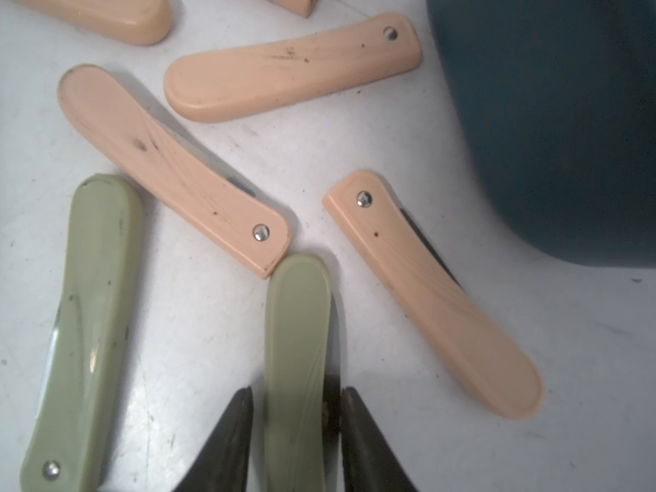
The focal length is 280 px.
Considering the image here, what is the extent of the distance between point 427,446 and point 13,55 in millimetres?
208

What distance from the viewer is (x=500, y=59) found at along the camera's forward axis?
0.089 m

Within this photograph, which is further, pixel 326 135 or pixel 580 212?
pixel 326 135

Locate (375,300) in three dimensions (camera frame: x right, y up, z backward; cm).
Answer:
(1.7, -1.9, -10.6)

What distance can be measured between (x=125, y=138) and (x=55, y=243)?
44 mm

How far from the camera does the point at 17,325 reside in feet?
0.273

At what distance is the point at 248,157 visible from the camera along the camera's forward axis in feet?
0.341

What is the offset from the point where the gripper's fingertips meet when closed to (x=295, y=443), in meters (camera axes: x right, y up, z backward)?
(0.000, -0.008, 0.007)

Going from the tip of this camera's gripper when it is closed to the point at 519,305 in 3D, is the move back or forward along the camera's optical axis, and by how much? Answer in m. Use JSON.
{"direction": "forward", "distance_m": 0.021}

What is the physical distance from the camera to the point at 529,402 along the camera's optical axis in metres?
0.101

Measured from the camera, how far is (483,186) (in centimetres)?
11.8

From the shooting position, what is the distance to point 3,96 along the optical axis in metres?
0.090

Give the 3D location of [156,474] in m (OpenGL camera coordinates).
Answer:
(-0.058, -0.072, -0.086)

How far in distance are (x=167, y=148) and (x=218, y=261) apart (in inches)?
1.61

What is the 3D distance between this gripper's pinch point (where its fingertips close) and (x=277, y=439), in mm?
12

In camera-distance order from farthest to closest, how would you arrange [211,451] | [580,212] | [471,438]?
[471,438], [580,212], [211,451]

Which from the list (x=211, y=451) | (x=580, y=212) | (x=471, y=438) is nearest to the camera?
(x=211, y=451)

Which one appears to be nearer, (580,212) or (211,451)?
(211,451)

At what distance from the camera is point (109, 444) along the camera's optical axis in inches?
3.31

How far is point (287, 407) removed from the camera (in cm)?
8.8

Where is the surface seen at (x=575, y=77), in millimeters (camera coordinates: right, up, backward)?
(56, 36, -70)

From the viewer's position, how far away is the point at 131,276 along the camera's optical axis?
3.39 inches

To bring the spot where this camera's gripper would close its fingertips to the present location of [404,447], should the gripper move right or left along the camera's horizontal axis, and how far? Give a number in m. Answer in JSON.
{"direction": "right", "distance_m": 0.037}

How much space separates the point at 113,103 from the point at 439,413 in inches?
6.11

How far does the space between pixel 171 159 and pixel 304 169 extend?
4.8 centimetres

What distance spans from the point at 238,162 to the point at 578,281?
140mm

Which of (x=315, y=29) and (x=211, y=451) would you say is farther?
(x=315, y=29)
